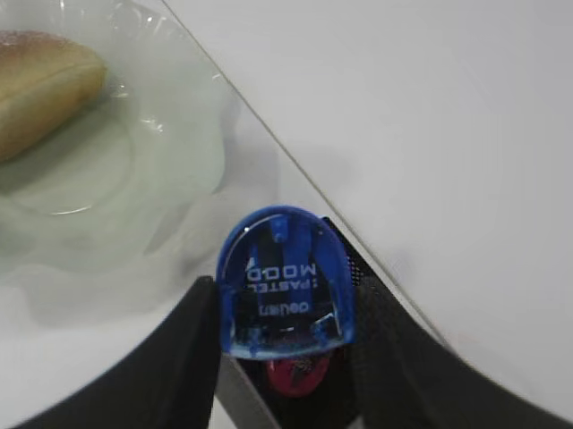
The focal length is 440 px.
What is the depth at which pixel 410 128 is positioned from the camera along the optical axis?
0.39 metres

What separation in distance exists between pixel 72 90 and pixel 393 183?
24.3cm

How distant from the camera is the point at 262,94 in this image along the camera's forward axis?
1.234 ft

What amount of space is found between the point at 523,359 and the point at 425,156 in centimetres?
17.0

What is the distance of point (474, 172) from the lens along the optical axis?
38.1cm

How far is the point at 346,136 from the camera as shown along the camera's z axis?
1.219ft

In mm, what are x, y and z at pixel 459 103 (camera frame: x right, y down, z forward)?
(164, -90, 422)

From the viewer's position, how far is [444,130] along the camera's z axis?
1.309 ft

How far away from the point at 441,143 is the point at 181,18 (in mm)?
260

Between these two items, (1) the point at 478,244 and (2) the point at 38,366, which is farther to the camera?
(1) the point at 478,244

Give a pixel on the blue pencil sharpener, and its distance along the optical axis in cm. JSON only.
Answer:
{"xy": [285, 278], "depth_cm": 11.4}

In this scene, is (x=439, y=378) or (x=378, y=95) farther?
(x=378, y=95)

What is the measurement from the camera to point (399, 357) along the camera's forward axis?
81mm

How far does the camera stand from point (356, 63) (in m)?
0.42

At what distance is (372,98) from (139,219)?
0.774ft

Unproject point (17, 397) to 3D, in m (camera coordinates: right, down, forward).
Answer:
(-0.142, 0.105, 0.232)

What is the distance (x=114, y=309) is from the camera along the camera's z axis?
0.865ft

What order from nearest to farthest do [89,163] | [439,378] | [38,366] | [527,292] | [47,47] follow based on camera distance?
[439,378], [38,366], [47,47], [89,163], [527,292]
